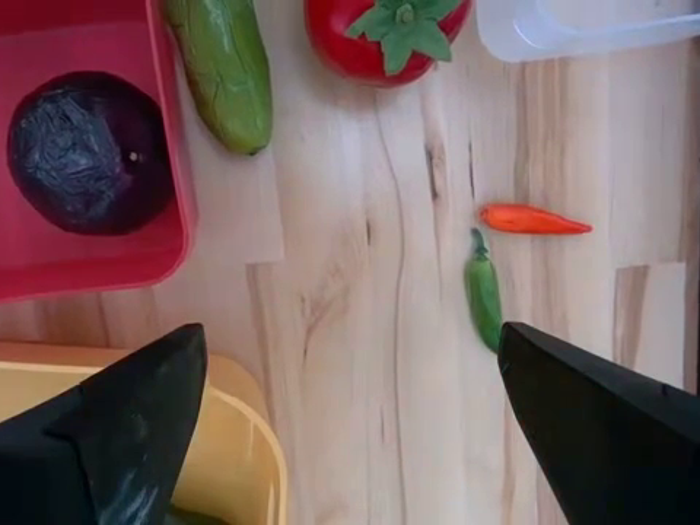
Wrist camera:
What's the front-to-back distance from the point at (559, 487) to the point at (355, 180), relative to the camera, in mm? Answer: 154
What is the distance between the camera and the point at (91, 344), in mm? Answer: 235
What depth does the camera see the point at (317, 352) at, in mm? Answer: 253
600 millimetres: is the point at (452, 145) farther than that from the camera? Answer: No.
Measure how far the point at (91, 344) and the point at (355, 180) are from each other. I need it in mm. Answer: 161
